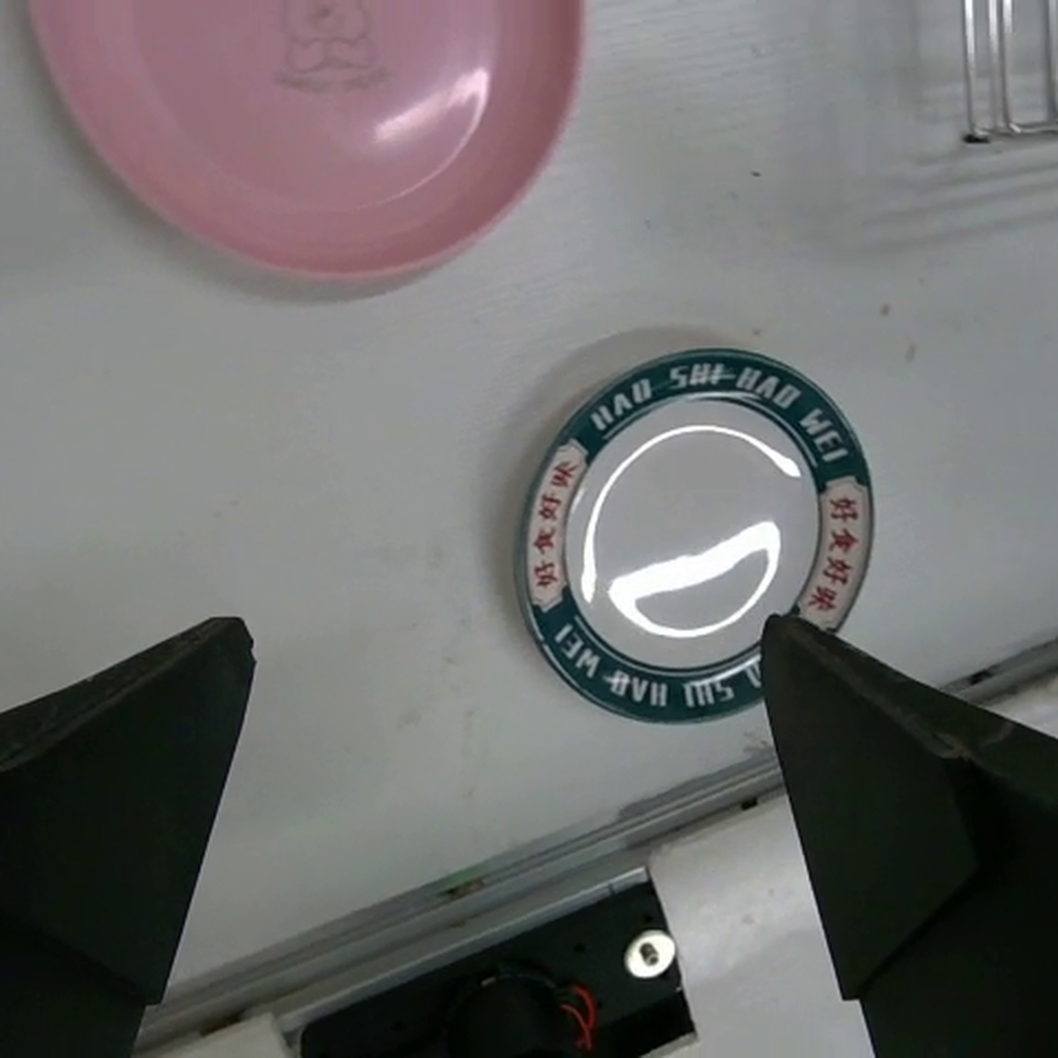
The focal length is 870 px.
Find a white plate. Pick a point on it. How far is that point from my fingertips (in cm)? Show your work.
Where the fingertips would meet: pixel (499, 635), depth ≈ 14.9 cm
White plate: pixel (699, 497), depth ≈ 41.0 cm
Ahead = object depth − fingertip depth = 41.0 − 14.9 = 26.1 cm
Right of the fingertips ≈ 8.5 cm
Down from the fingertips ≈ -3.7 cm
Distance = √(ahead² + right² + down²) = √(26.1² + 8.5² + (-3.7)²) = 27.7 cm
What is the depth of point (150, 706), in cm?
11.4
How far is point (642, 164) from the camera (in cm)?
37.8
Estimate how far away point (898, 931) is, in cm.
9.5
